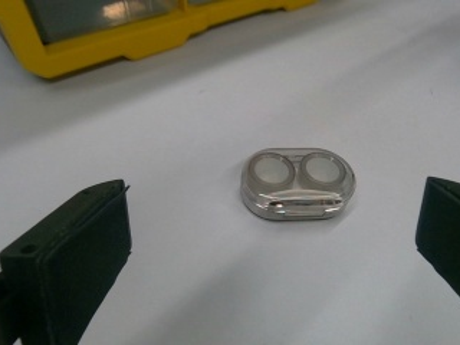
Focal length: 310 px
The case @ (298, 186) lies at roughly 6.7 inches from the camera.
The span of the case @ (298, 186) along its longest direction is 2.6 inches.
